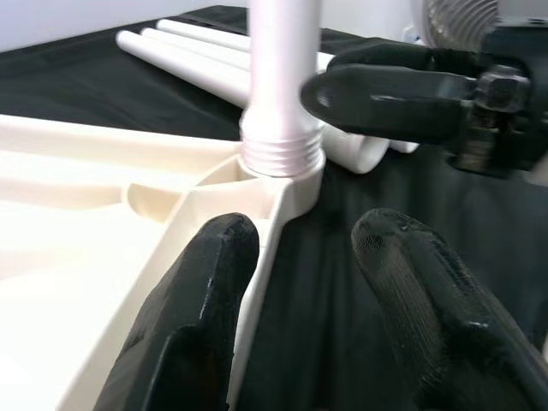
[INFO] closer one (the point at x=246, y=231, the point at x=334, y=276): The point at x=246, y=231.
[INFO] z offset the point at x=378, y=172 from the cloth at x=300, y=283: 3.5 inches.
[INFO] farther of the point at x=219, y=150 and the point at x=301, y=134: The point at x=219, y=150.
[INFO] depth order the point at x=356, y=150 vs the point at x=420, y=312 - farther: The point at x=356, y=150.
